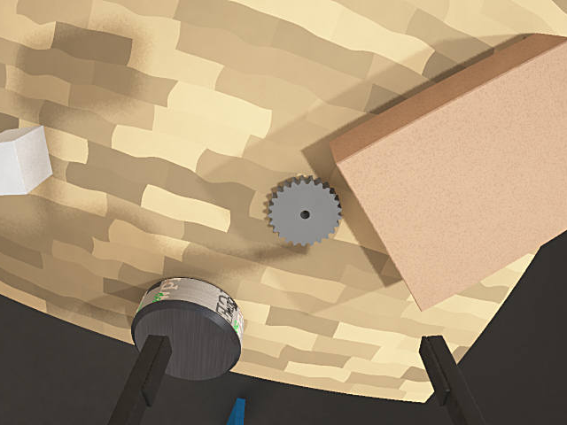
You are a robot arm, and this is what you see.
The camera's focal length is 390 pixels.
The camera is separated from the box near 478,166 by twenty centimetres.
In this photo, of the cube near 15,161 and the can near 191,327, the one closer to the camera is the cube.
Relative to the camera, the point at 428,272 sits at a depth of twenty-three centimetres.
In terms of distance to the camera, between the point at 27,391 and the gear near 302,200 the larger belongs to the point at 27,391.
